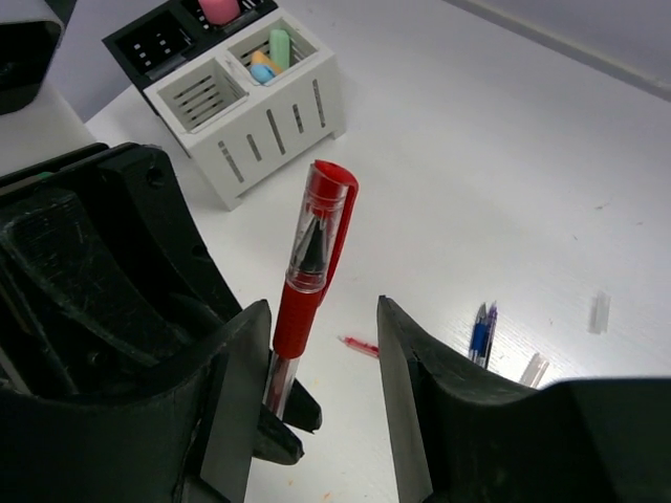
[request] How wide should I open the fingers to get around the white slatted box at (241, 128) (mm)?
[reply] Roughly 185 mm.
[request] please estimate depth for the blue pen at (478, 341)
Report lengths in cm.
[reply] The camera is 42.8 cm from the blue pen at (478, 341).
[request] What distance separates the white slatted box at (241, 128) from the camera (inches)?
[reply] Depth: 17.1 in.
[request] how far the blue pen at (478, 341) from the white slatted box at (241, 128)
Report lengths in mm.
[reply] Around 332 mm, point to point.
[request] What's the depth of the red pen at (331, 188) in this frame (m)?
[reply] About 0.106 m.
